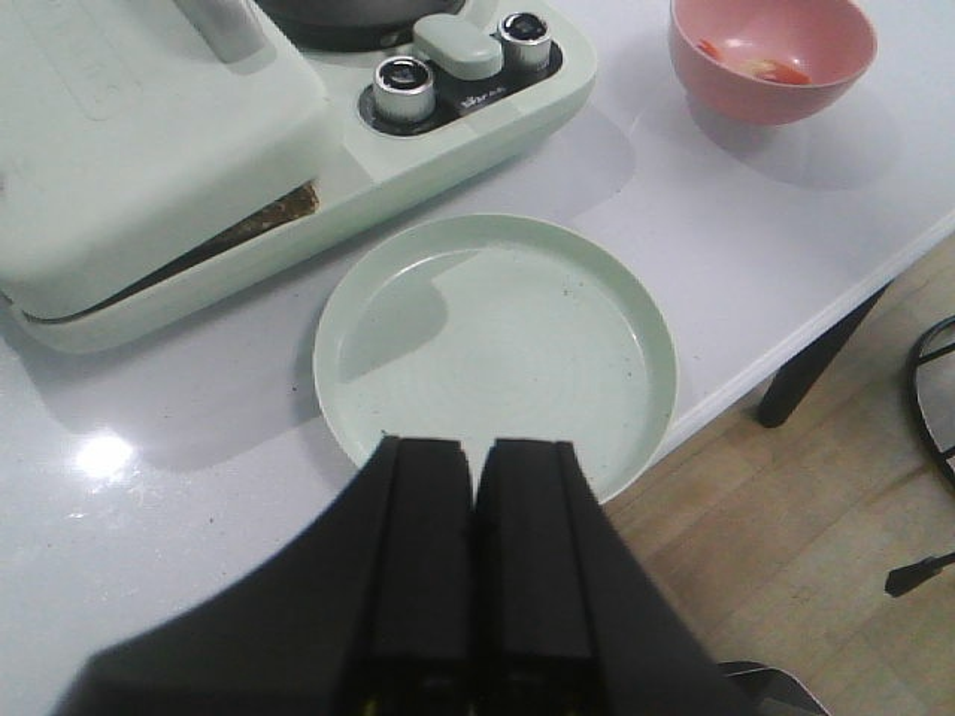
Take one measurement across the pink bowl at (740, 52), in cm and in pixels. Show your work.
True size ≈ 12.3 cm
Opposite edges: (673, 62), (870, 62)
Apparent size = 870 - 673 = 197 px
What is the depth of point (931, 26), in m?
0.598
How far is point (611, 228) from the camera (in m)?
0.456
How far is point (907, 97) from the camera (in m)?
0.545
